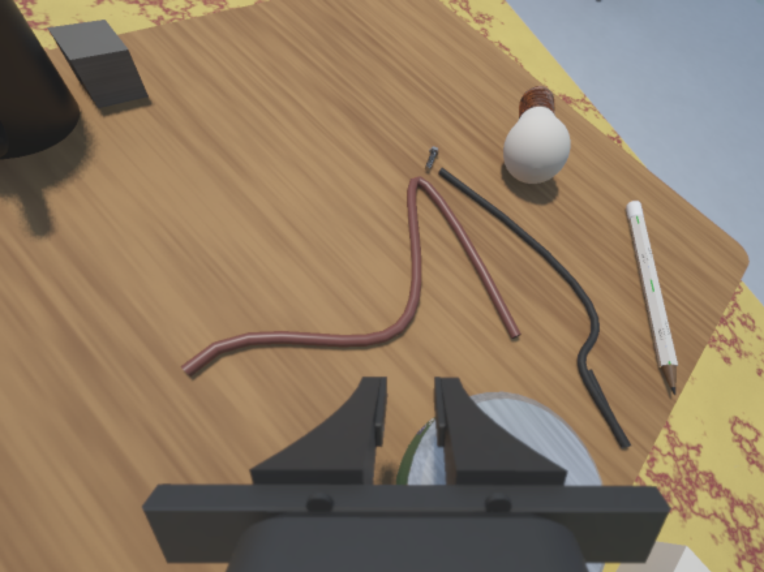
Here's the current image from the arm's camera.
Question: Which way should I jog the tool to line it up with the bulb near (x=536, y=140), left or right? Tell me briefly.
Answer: Right, judging by the image.

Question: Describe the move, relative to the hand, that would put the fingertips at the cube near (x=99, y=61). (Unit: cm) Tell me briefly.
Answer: 16.6 cm left, 10.7 cm up and 14.2 cm forward to get there.

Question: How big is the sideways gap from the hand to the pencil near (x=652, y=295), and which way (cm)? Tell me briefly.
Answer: Around 15.8 cm right.

